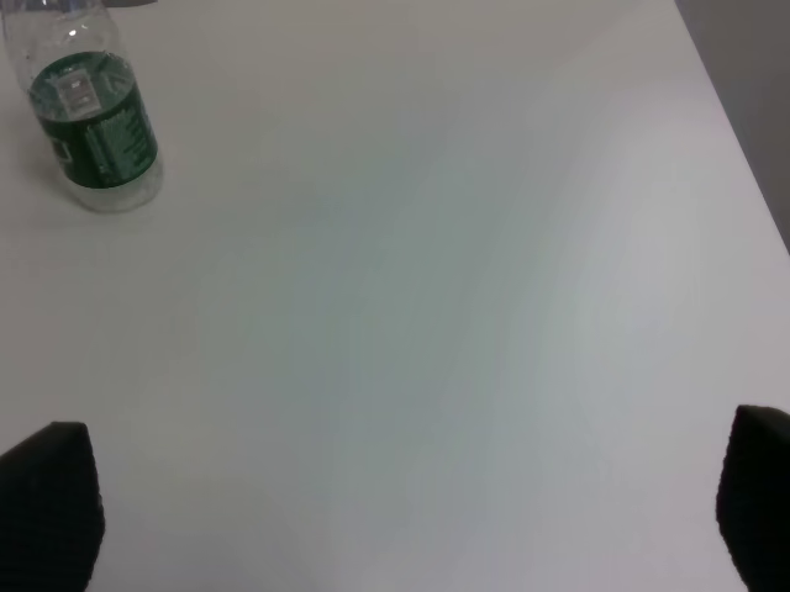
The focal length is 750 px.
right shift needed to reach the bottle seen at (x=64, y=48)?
no

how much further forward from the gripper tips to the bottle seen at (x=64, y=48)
28.2 centimeters

